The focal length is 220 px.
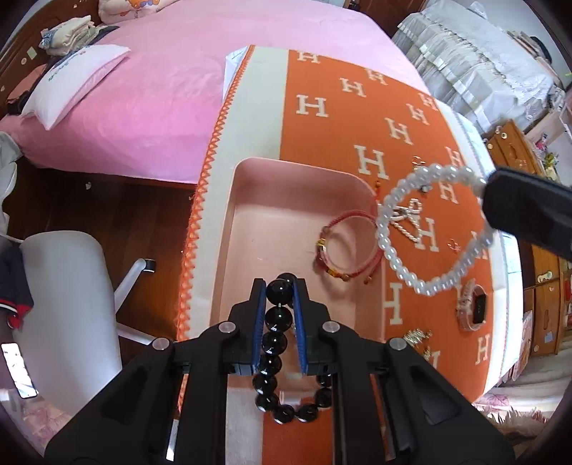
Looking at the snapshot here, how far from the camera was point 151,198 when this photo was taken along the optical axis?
2.912 feet

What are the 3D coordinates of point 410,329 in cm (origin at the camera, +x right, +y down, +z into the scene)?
(14.5, 11.7, 19.4)

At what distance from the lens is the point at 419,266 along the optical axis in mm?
223

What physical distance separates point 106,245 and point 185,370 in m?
1.043

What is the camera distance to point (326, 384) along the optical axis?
0.375ft

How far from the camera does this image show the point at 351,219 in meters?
0.217

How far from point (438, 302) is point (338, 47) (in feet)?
3.067

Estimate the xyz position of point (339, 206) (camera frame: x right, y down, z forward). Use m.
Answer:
(0.059, -0.018, 0.217)

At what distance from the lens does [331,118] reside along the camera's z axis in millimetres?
282

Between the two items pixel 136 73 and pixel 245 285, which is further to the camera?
pixel 136 73

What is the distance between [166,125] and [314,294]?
50.5 cm

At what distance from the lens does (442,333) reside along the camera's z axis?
19.6 centimetres

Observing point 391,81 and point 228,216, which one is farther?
point 391,81

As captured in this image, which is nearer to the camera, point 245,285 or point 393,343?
point 393,343

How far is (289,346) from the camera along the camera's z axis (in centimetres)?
17.0

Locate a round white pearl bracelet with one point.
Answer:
(429, 229)

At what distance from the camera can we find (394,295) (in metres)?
0.205

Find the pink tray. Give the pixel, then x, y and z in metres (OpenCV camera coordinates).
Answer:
(286, 215), at (0.006, -0.009, 0.216)

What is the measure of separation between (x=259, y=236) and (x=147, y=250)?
82.1 centimetres
